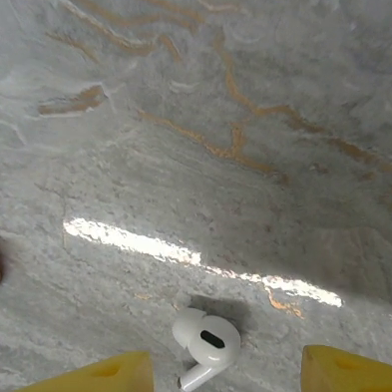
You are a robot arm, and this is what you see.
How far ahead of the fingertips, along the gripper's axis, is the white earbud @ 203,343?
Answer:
Around 2.0 centimeters
